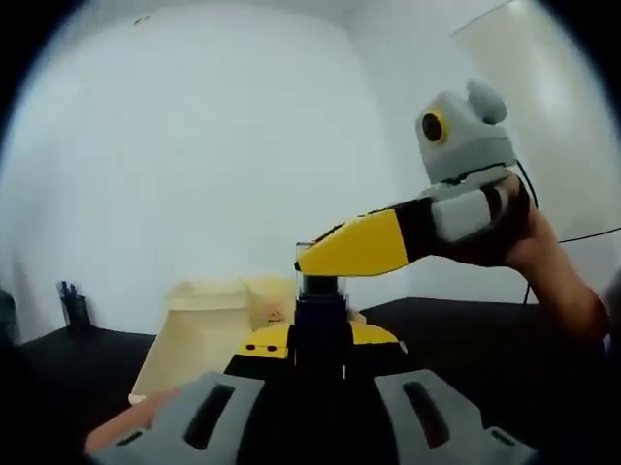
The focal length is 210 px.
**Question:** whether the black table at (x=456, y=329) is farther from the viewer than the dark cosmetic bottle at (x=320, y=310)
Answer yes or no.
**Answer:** Yes

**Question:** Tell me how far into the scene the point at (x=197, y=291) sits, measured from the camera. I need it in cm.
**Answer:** 33.6

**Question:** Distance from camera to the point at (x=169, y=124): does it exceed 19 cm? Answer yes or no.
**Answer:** Yes

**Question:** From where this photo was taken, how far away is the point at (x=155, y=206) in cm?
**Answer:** 42.0

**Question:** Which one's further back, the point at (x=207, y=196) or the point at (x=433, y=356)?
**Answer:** point at (x=207, y=196)

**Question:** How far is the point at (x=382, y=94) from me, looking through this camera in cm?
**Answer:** 69.1

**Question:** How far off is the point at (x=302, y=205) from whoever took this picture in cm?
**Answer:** 58.2

